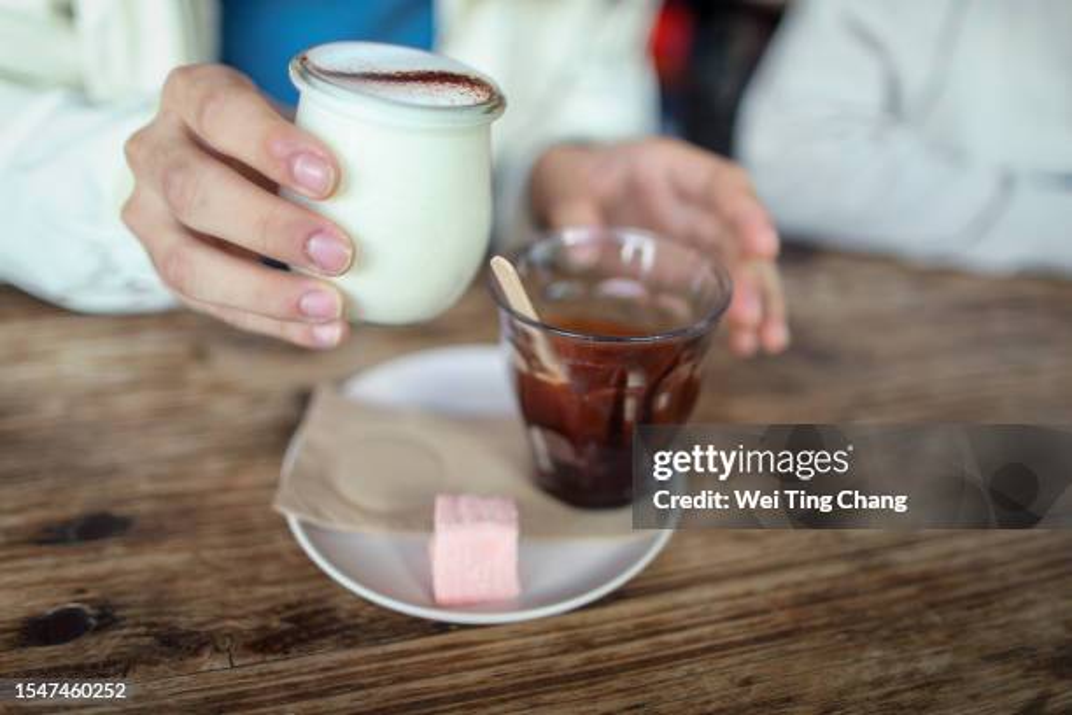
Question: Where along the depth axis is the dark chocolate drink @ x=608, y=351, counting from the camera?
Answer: 45 cm.

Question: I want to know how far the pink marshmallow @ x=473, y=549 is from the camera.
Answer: 43 cm.

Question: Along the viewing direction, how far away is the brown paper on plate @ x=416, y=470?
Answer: 50 cm.

